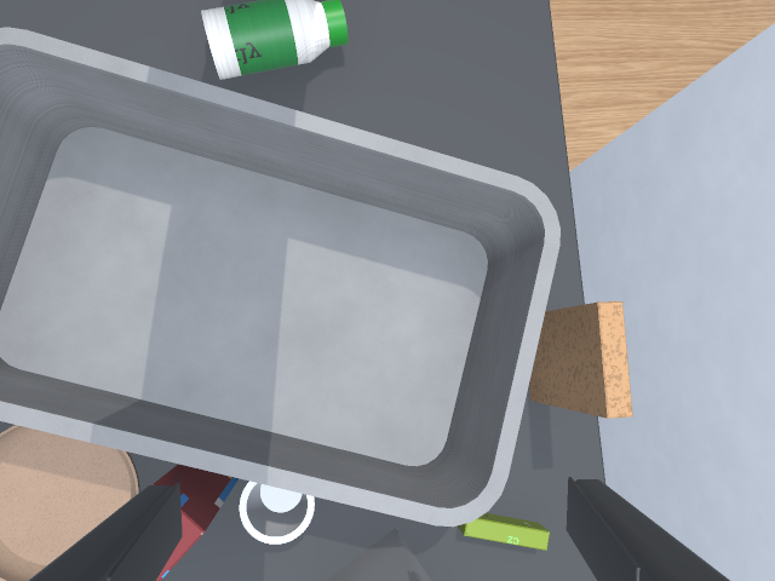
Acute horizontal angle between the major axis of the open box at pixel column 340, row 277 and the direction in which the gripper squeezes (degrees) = 15
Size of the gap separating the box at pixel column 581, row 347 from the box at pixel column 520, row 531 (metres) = 0.083
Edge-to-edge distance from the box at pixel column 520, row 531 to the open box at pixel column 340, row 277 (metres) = 0.032
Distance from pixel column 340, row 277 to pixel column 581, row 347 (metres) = 0.167
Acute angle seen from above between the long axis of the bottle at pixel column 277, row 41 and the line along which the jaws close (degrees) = 14
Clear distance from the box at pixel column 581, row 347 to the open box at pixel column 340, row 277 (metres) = 0.028
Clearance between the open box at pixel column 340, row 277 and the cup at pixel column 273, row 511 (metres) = 0.005
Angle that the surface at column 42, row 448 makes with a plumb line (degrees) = 90
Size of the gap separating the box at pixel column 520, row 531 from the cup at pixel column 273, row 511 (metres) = 0.102
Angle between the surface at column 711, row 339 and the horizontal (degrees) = 90
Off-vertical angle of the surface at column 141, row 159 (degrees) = 90
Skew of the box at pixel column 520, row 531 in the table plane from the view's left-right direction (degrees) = 12
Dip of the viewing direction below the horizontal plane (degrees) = 81
